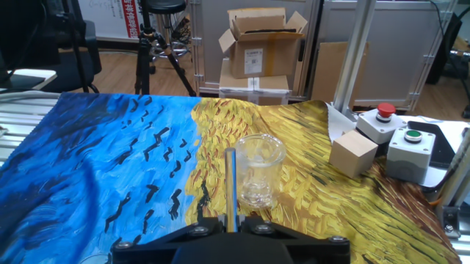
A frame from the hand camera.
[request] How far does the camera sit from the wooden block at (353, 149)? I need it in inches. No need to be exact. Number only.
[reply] 24
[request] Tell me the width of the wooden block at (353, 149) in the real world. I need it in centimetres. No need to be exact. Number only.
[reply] 9
